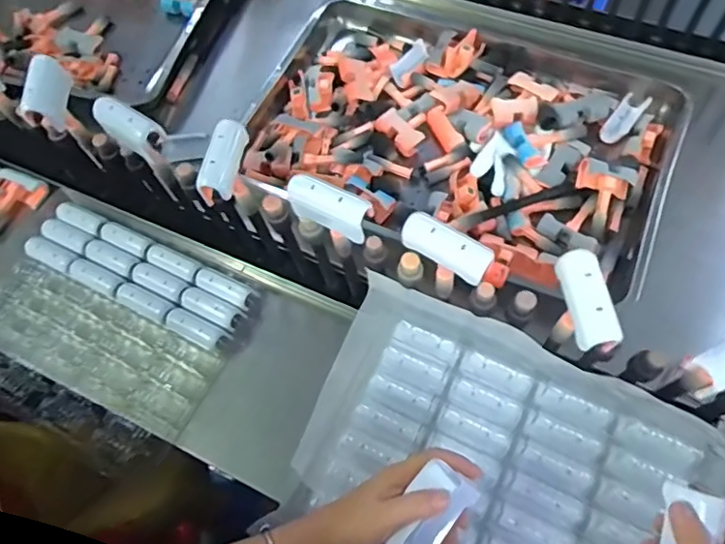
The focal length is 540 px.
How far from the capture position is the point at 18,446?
76.8cm

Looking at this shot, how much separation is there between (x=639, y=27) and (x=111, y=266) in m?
0.864

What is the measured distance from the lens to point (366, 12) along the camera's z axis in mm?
913

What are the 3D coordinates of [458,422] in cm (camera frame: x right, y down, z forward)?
(9.7, 15.2, 54.6)

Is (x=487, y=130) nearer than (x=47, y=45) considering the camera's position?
Yes

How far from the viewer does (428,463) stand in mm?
440

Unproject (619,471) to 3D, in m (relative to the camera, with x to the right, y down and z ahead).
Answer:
(0.244, 0.189, 0.510)

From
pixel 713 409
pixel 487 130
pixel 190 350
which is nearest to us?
pixel 713 409

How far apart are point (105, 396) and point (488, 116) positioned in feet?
2.051

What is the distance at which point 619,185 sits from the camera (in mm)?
709

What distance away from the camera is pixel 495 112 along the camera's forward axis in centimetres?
76.2

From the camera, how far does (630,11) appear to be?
83.2 cm

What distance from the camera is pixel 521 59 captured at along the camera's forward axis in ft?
2.771

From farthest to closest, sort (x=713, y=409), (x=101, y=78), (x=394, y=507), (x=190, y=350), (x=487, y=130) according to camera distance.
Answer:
(x=101, y=78) → (x=487, y=130) → (x=190, y=350) → (x=713, y=409) → (x=394, y=507)

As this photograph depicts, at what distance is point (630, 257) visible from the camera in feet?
2.267

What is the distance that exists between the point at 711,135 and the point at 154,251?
952mm

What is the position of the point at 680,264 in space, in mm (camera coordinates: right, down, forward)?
(650, -15, 1095)

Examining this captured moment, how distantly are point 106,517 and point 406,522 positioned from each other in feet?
2.090

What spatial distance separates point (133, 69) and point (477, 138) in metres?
0.575

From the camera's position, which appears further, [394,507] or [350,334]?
[350,334]

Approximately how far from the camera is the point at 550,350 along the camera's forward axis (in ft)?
1.769

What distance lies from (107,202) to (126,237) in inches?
3.93

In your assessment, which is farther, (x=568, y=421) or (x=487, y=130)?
(x=487, y=130)
